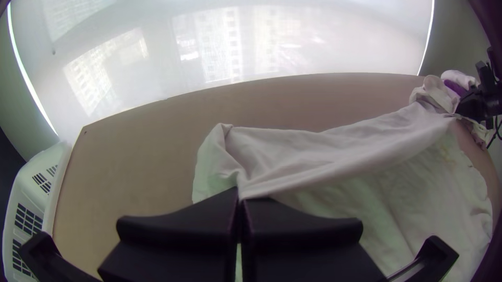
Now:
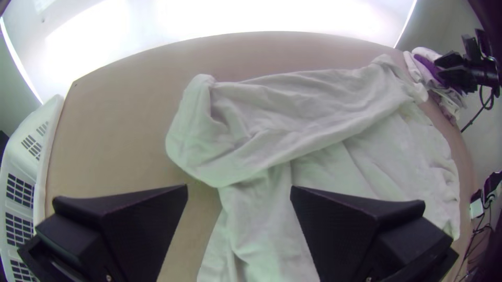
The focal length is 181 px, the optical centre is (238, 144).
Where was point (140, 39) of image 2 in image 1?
[159, 86]
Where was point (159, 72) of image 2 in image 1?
[179, 134]
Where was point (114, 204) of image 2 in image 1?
on the gripper
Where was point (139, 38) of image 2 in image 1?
[157, 84]
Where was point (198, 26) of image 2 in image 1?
[224, 71]
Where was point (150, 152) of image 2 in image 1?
hidden
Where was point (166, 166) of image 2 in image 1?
hidden
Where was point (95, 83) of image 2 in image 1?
[107, 137]
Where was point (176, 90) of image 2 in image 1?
[201, 163]
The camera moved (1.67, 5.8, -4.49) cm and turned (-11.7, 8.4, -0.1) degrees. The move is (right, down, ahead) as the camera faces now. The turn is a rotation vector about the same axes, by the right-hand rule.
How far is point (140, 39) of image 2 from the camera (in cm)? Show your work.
In image 1: (159, 86)
Lens distortion: too large to triangulate
Estimated depth: about 30.9 cm
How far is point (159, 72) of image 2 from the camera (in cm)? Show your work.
In image 1: (179, 134)
Lens distortion: too large to triangulate
Estimated depth: about 26.3 cm
